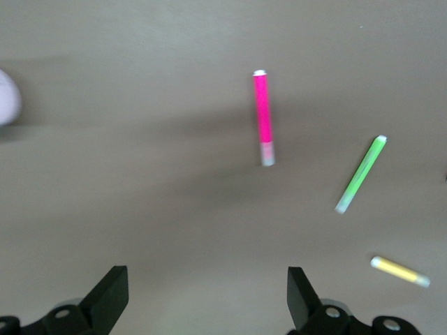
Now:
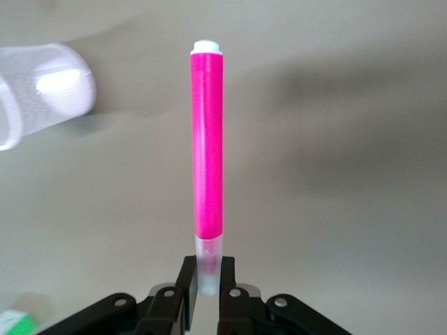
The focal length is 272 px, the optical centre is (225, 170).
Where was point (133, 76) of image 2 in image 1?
[61, 96]
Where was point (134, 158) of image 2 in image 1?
[54, 165]
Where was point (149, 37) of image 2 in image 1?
[79, 69]
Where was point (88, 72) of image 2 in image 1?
[15, 89]
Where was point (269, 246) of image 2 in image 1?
[172, 232]
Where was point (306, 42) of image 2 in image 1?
[195, 87]
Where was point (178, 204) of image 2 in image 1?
[95, 205]
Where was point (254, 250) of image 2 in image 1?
[161, 237]
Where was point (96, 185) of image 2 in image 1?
[4, 194]
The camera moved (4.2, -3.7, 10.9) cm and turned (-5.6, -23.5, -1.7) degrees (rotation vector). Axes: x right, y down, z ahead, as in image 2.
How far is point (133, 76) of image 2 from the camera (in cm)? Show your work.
Match in image 1: (61, 96)
Lens distortion: small
With the camera's turn undone = (61, 96) rotated by (5.6, 23.5, 1.7) degrees = (189, 76)
Disparity in x = 189 - 133 = 56 px
Pixels from centre = 189 - 225 = -36 px
Depth = (focal length · move right - pixels from centre · move ahead) / disparity = (272 · 4.2 - (-36) · 10.9) / 56 = (1142.4 - (-392.4)) / 56 = 1534.8 / 56 = 27.4 cm
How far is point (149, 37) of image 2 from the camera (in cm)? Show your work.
Match in image 1: (79, 69)
Lens distortion: small
With the camera's turn undone = (79, 69) rotated by (5.6, 23.5, 1.7) degrees = (203, 49)
Disparity in x = 203 - 149 = 54 px
Pixels from centre = 203 - 225 = -22 px
Depth = (focal length · move right - pixels from centre · move ahead) / disparity = (272 · 4.2 - (-22) · 10.9) / 54 = (1142.4 - (-239.8)) / 54 = 1382.2 / 54 = 25.6 cm
